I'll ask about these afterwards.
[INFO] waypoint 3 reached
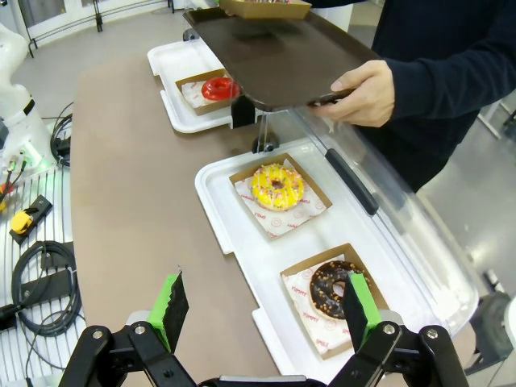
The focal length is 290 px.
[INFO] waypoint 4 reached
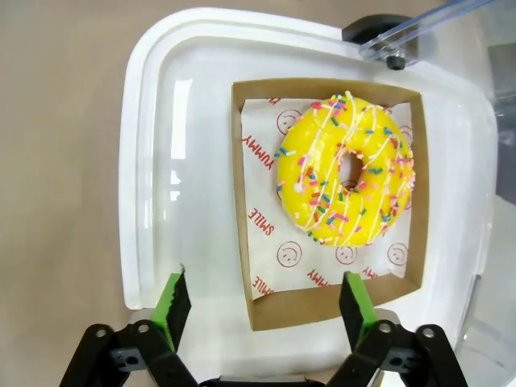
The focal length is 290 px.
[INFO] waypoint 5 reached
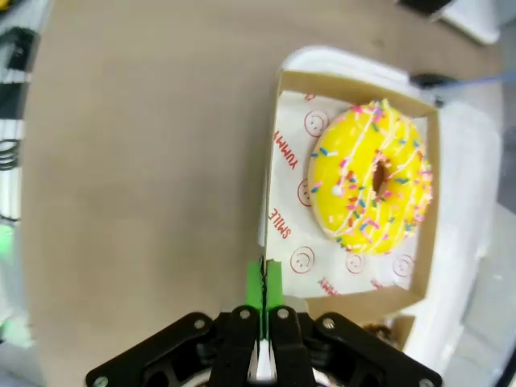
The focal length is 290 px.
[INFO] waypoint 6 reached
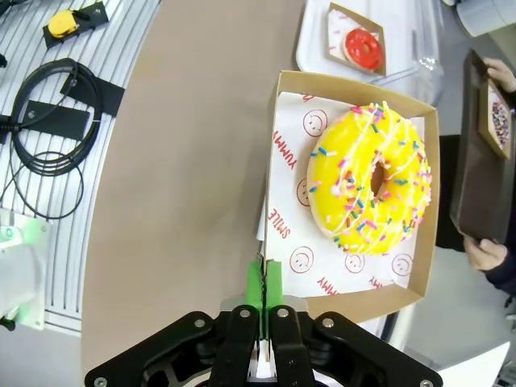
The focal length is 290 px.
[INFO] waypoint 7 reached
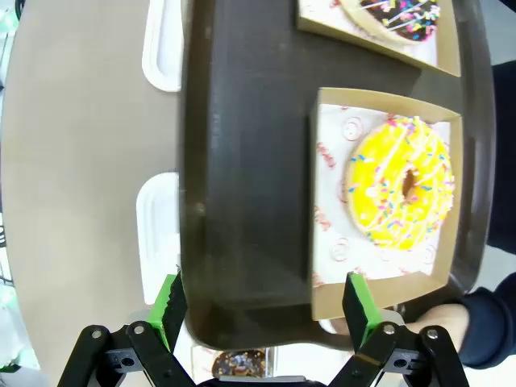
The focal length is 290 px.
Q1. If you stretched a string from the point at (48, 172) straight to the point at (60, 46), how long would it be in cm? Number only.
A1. 19.4

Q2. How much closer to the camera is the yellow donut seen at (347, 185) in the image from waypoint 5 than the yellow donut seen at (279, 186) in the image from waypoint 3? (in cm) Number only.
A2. 32.4

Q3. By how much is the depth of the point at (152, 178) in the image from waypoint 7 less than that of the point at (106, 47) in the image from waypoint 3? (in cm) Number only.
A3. 228.8

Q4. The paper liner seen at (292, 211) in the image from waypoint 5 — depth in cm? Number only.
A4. 21.3

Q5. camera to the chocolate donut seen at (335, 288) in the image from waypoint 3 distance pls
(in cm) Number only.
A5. 41.0

